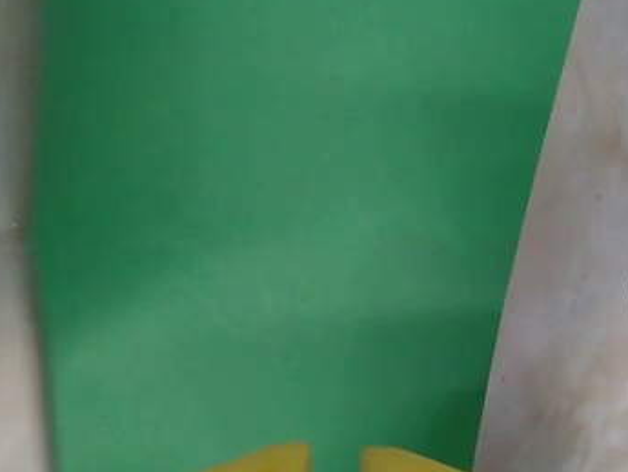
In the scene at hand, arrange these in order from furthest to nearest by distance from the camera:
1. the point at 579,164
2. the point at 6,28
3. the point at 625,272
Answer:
the point at 625,272 → the point at 579,164 → the point at 6,28

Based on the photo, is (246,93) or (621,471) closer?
(246,93)

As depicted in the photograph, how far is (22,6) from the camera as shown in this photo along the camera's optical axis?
4.36 inches

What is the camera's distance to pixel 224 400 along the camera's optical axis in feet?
0.444

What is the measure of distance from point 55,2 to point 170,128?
0.088ft

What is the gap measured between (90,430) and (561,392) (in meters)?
0.151

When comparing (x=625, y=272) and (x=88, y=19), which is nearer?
(x=88, y=19)

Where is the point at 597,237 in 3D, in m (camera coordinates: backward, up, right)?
(-0.228, -0.001, 0.091)

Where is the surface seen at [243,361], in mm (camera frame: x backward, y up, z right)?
(-137, -24, -13)

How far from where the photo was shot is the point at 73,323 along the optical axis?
0.390 feet

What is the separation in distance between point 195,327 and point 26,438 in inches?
1.29

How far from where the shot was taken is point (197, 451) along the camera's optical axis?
0.133 m

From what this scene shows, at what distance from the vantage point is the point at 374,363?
0.520 feet

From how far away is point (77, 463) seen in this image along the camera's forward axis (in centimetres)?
12.1

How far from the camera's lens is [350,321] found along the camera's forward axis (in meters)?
0.153

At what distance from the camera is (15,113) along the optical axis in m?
0.111

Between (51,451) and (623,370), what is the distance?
0.640 ft

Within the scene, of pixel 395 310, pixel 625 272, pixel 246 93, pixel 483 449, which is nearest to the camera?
pixel 246 93

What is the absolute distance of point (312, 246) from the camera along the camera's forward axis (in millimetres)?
144

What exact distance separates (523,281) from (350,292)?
7.3 cm

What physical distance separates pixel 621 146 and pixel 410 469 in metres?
0.187

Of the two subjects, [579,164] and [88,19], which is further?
[579,164]

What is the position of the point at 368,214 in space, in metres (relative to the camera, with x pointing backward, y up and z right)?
(-0.148, 0.005, 0.011)
